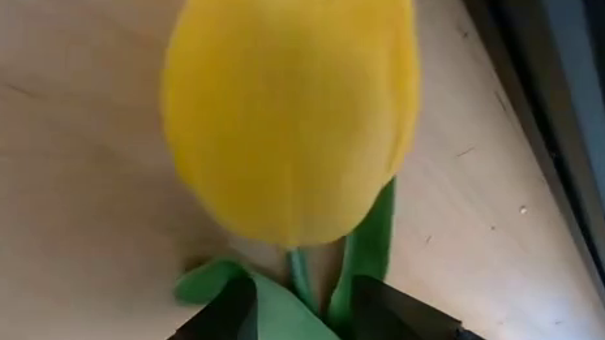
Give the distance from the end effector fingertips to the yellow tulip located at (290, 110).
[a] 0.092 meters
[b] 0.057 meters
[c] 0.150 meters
b

